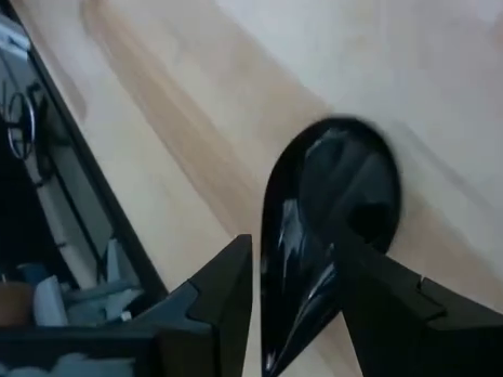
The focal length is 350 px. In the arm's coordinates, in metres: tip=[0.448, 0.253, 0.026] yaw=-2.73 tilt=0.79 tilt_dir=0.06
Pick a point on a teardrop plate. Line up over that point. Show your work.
Teardrop plate: at (328, 233)
Where the gripper would land: (328, 243)
Gap right in the picture ~ -0.001 m
Gap up in the picture ~ 0.003 m
Picture right, in the arm's axes = (cos(yaw), sin(yaw)) = (cos(-2.73), sin(-2.73)) = (-0.916, -0.400)
Picture up, in the arm's axes = (-sin(yaw), cos(yaw)) = (0.400, -0.916)
Move = gap right * picture right + gap up * picture up = -0.001 * (-0.916, -0.400) + 0.003 * (0.400, -0.916) = (0.002, -0.002) m
Goal = tip + move = (0.448, 0.253) + (0.002, -0.002) = (0.450, 0.251) m
Distance to move = sqrt(0.002**2 + (-0.002)**2) = 0.003 m
Lined up before the move (within 0.02 m)? 0.003 < 0.02, so yes
